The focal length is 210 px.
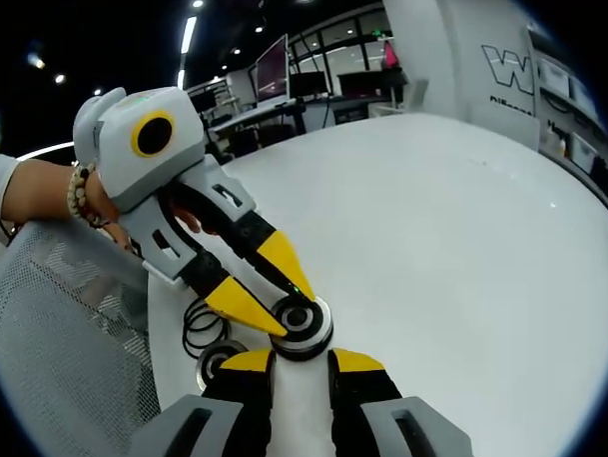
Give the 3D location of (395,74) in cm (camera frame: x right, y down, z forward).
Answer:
(81.1, -139.2, 139.0)

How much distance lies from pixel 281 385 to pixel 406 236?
162mm

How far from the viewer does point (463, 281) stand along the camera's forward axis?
0.130 meters

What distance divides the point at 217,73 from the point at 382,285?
4.411m

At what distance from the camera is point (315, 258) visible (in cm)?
18.5

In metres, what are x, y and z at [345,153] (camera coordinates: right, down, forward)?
(0.077, -0.140, 0.372)

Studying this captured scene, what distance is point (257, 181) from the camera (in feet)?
1.144

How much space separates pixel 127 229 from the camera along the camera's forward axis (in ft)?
0.324

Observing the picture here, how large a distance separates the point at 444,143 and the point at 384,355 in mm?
446

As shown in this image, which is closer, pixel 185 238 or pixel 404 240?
pixel 185 238

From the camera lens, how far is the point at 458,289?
0.414 feet

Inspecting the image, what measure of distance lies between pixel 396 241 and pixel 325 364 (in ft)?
0.400

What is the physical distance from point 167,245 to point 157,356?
11.2 centimetres

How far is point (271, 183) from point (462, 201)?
0.277 meters

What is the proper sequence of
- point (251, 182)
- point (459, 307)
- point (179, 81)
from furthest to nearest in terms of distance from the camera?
point (179, 81) → point (251, 182) → point (459, 307)

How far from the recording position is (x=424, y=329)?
0.369ft

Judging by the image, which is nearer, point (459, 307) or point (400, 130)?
point (459, 307)

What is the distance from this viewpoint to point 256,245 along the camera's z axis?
124mm

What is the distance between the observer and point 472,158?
0.291 meters

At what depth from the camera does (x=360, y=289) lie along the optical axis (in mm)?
150

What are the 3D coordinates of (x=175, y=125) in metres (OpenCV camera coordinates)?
(-0.075, -0.062, 0.097)

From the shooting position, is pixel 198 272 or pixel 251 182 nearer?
pixel 198 272

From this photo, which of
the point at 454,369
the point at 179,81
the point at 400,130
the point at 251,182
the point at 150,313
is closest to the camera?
the point at 454,369
